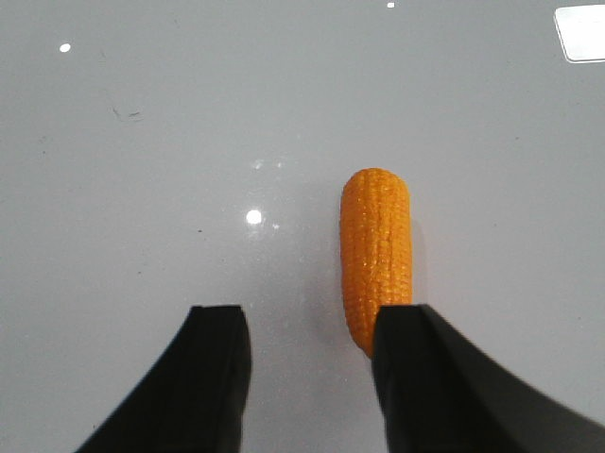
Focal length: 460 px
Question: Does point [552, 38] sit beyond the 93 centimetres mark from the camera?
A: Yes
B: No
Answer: B

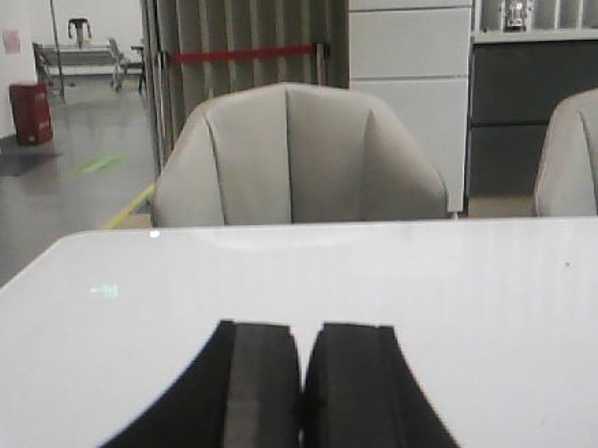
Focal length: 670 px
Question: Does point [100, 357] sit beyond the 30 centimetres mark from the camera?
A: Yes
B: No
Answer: A

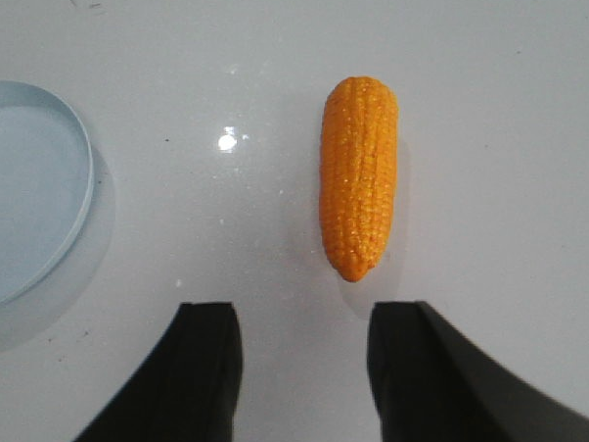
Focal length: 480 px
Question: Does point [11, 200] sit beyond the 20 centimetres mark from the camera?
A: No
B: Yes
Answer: B

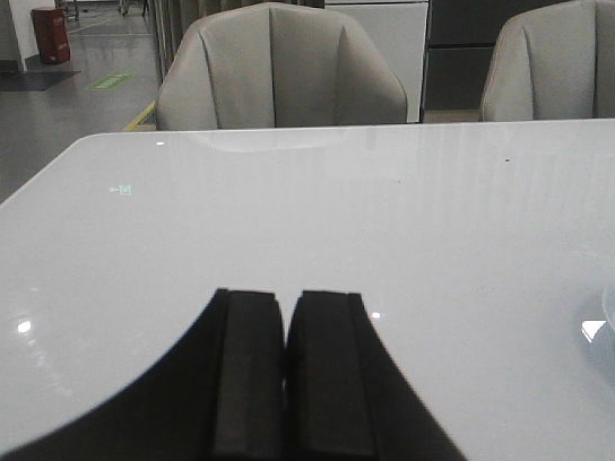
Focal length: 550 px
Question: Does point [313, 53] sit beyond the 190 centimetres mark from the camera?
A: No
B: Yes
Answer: A

